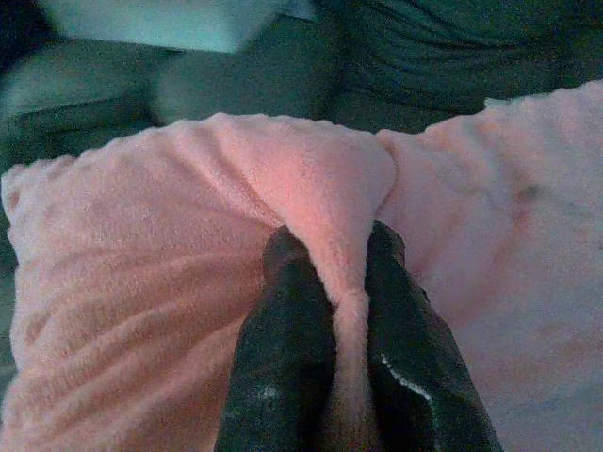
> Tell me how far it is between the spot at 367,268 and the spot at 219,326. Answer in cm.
4 cm
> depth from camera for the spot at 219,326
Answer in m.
I'd say 0.09 m.
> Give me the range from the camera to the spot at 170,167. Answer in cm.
Estimated at 12 cm.
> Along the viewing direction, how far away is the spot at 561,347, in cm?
About 10 cm.
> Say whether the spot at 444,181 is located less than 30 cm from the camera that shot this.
yes
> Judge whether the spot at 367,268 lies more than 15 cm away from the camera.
no
